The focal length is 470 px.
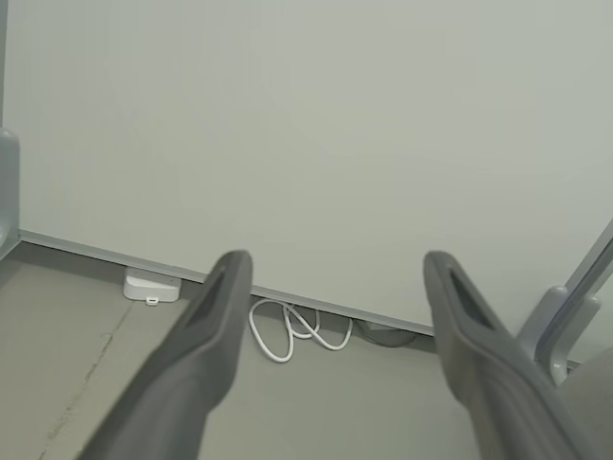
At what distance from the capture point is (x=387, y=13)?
60.2 cm

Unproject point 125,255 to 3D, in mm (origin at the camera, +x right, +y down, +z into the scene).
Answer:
(-301, 42, 803)

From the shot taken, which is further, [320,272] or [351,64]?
[320,272]

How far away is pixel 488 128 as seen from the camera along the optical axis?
675mm

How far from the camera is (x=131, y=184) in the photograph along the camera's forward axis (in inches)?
29.03

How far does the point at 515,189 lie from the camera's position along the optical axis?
726 millimetres

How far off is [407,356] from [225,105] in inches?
22.91

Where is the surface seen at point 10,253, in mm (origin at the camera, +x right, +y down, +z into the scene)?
(-511, 40, 842)

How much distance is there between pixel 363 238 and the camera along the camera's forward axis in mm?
779

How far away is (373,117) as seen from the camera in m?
0.672

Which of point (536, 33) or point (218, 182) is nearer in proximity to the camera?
point (536, 33)

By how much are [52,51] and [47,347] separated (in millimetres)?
416

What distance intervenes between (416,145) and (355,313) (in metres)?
0.341

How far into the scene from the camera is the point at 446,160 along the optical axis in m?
0.703

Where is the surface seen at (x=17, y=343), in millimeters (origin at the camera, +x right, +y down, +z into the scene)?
(-412, 162, 692)

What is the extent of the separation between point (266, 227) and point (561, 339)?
0.628m

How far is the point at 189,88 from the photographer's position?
66.0 centimetres

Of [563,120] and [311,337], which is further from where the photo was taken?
[311,337]

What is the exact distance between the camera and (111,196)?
748mm

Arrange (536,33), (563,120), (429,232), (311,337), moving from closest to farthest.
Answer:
(536,33) < (563,120) < (429,232) < (311,337)

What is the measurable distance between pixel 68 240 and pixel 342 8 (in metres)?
0.567

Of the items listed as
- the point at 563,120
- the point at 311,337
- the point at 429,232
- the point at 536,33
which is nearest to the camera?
the point at 536,33

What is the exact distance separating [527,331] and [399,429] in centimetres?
33.8
